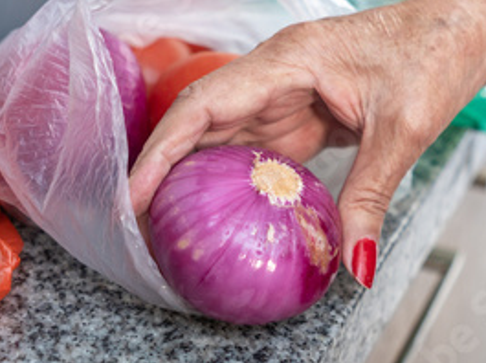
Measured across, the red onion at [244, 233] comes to 7.8 cm.
